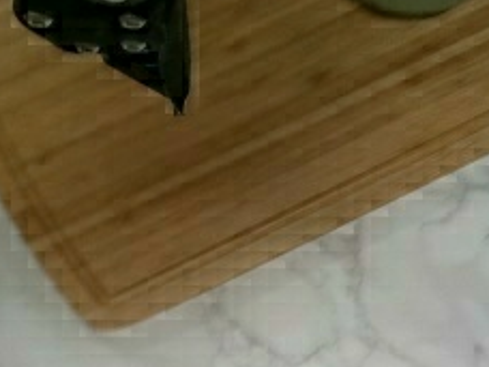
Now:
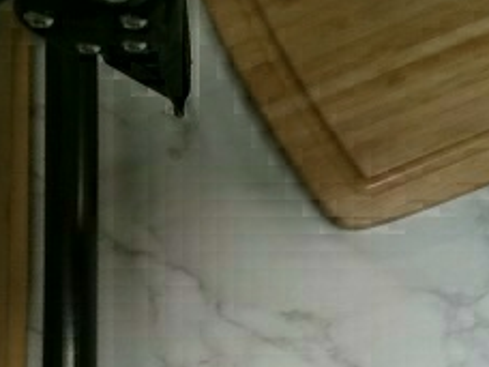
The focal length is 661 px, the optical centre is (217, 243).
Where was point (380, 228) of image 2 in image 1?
[129, 327]
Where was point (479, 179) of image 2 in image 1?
[194, 289]
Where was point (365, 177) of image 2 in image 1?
[109, 294]
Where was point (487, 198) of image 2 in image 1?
[209, 300]
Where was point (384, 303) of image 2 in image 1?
out of view
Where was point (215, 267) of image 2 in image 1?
[3, 365]
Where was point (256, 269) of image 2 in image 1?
[34, 365]
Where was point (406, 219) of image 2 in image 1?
[148, 319]
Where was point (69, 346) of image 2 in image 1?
out of view
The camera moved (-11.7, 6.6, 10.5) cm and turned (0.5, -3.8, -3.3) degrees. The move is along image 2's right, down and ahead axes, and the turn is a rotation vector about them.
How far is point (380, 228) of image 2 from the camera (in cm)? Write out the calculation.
Same point in image 1: (129, 327)
Lens distortion: small
With the camera's turn undone = (129, 327) rotated by (-0.5, 3.8, 3.3) degrees = (168, 328)
Shift in x = 168 - 380 = -212 px
Pixels from centre = 168 - 217 = -49 px
Depth = (focal length * move right - pixels from centre * move ahead) / shift = (661 * (-11.7) - (-49) * 10.5) / (-212) = (-7733.7 - (-514.5)) / (-212) = -7219.2 / (-212) = 34.1 cm
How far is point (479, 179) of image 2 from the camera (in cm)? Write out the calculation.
Same point in image 1: (194, 289)
Lens distortion: small
With the camera's turn undone = (194, 289) rotated by (-0.5, 3.8, 3.3) degrees = (235, 295)
Shift in x = 235 - 479 = -244 px
Pixels from centre = 235 - 217 = 18 px
Depth = (focal length * move right - pixels from centre * move ahead) / shift = (661 * (-11.7) - 18 * 10.5) / (-244) = (-7733.7 - 189) / (-244) = -7922.7 / (-244) = 32.5 cm
